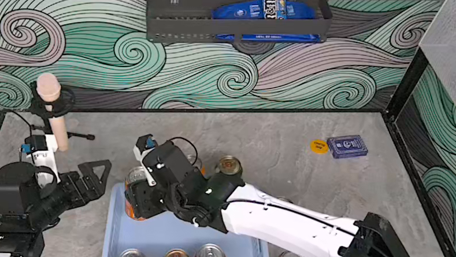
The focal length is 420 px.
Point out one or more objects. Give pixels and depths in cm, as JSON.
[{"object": "blue snack packet", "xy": [273, 2], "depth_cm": 91.9}, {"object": "blue playing card box", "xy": [351, 145], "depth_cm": 113.3}]
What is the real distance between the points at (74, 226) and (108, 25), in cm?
50.9
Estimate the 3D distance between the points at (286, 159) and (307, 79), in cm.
25.2
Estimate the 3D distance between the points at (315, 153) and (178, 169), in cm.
62.5
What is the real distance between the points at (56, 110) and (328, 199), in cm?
69.2
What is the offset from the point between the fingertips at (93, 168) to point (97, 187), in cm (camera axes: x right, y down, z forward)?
2.6, 2.7, -9.3
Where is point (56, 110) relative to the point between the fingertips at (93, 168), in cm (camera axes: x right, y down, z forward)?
-10.1, -12.3, 9.8
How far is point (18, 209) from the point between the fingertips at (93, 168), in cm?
22.1
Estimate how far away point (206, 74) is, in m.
1.193
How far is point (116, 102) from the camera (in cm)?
124.8
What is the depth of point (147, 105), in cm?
126.4
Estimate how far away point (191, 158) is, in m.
1.129
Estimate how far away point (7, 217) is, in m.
0.635
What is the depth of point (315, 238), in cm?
52.1
